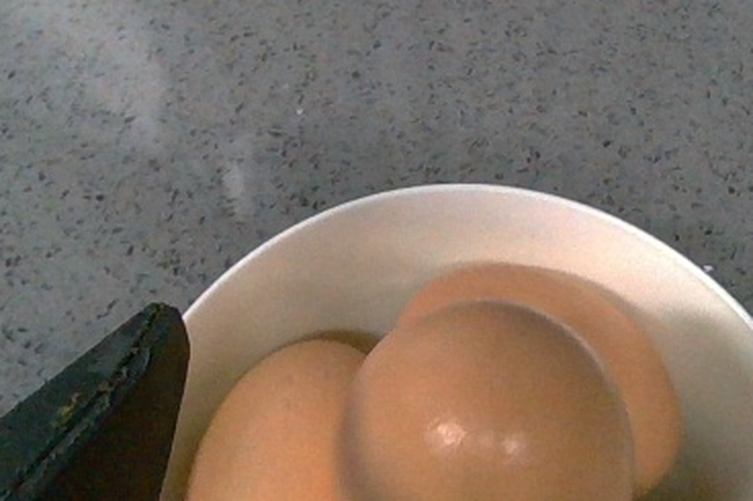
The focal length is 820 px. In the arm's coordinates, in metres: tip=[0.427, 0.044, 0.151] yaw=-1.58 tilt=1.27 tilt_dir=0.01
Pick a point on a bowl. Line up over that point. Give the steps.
Bowl: pixel (741, 383)
Where the gripper would land: (497, 327)
Gap right in the image: about 0.044 m
Gap up in the image: about 0.013 m (measured parallel to the ground, though from here the point appears below the landing spot)
Image right, in the arm's axes = (cos(yaw), sin(yaw)) = (cos(-1.58), sin(-1.58)) = (-0.009, -1.000)
Image up, in the arm's axes = (-sin(yaw), cos(yaw)) = (1.000, -0.009)
Move = gap right * image right + gap up * image up = 0.044 * (-0.009, -1.000) + 0.013 * (1.000, -0.009) = (0.013, -0.044) m
Goal = tip + move = (0.427, 0.044) + (0.013, -0.044) = (0.440, 0.000) m
Length of the move = sqrt(0.013^2 + (-0.044)^2) = 0.046 m
Lined up to begin with (within 0.02 m)? 0.046 >= 0.02, so no
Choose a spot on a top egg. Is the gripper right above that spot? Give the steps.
Top egg: pixel (485, 461)
Where the gripper would land: (497, 327)
Gap right in the image: about -0.002 m
Gap up in the image: about -0.015 m
Image right, in the arm's axes = (cos(yaw), sin(yaw)) = (cos(-1.58), sin(-1.58)) = (-0.009, -1.000)
Image up, in the arm's axes = (-sin(yaw), cos(yaw)) = (1.000, -0.009)
Move = gap right * image right + gap up * image up = -0.002 * (-0.009, -1.000) + (-0.015) * (1.000, -0.009) = (-0.015, 0.002) m
Goal = tip + move = (0.427, 0.044) + (-0.015, 0.002) = (0.412, 0.046) m
Length of the move = sqrt((-0.015)^2 + 0.002^2) = 0.015 m
Lined up (within 0.02 m)? 0.015 < 0.02, so yes
